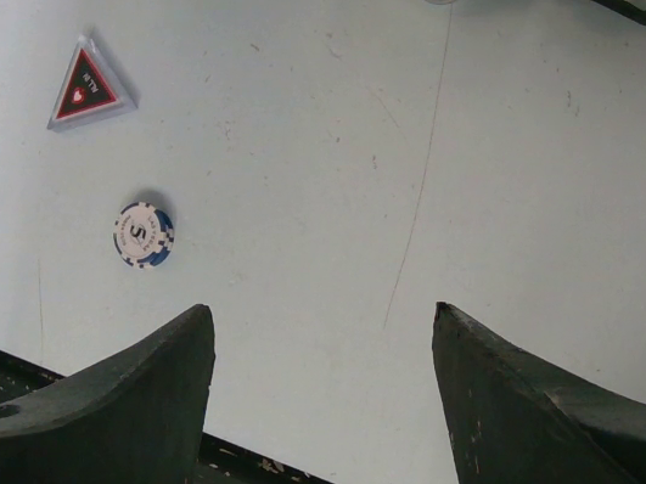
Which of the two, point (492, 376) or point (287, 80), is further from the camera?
point (287, 80)
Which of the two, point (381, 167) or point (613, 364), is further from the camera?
point (381, 167)
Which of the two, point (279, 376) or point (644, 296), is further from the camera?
point (279, 376)
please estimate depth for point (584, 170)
26.5 cm
